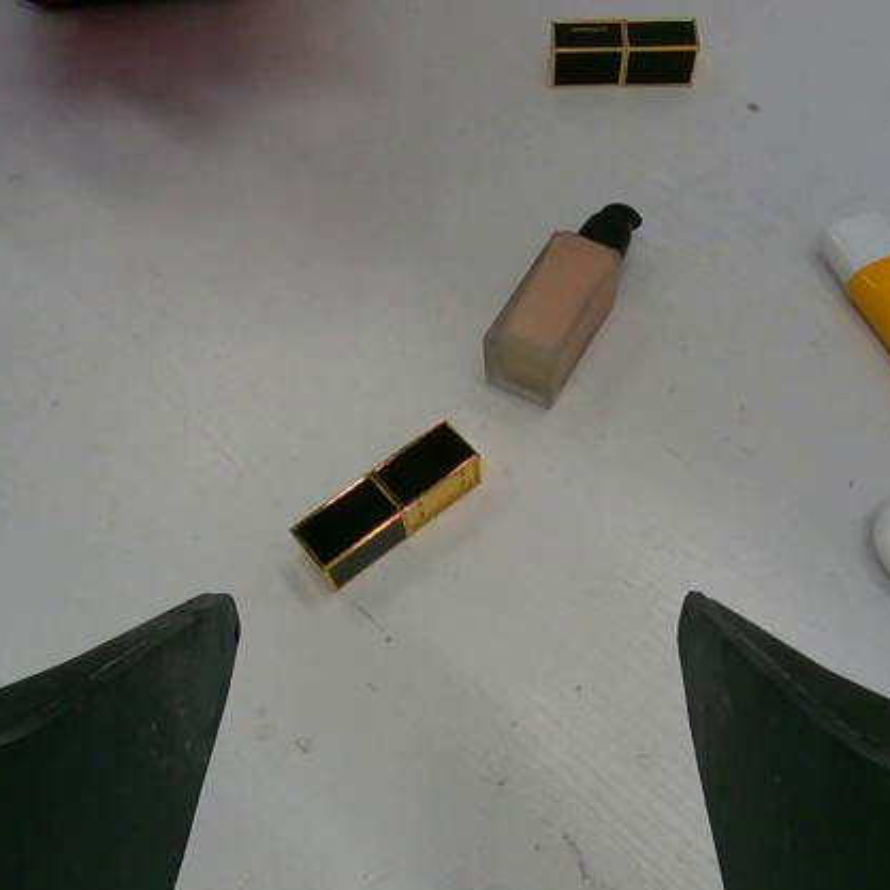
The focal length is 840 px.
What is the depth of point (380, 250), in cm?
39.3
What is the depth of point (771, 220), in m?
0.394
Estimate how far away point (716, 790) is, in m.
0.128
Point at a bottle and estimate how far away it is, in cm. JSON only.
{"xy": [555, 319], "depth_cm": 33.7}
